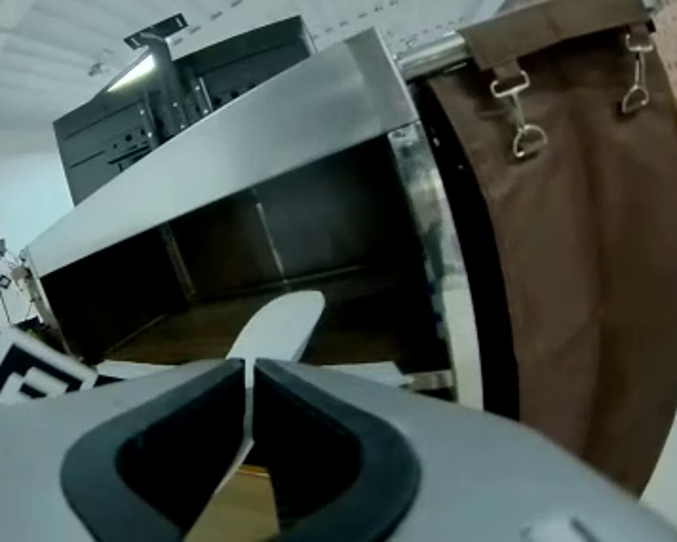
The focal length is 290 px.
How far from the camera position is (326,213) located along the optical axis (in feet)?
2.216

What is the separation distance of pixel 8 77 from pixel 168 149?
3013 millimetres

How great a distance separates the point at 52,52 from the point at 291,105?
288.2 centimetres

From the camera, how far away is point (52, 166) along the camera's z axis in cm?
194.8

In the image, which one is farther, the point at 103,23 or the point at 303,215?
the point at 103,23

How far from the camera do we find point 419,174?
210 mm

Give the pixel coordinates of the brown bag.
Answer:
[588, 225]

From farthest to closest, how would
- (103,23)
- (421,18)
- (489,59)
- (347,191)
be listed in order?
1. (421,18)
2. (103,23)
3. (347,191)
4. (489,59)

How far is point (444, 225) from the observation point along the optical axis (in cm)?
22.3

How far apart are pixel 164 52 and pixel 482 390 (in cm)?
121.7

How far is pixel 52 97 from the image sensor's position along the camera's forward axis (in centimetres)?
161.5

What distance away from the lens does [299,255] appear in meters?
0.726

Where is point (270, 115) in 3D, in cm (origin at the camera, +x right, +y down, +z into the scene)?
(-4.8, -12.3, 20.1)

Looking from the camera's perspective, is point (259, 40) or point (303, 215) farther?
point (259, 40)

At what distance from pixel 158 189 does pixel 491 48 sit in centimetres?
31.6

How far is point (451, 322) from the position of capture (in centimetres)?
25.3

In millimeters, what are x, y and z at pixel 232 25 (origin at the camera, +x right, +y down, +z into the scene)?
(-931, -2504, 2142)

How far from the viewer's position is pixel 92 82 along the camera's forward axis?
1802mm
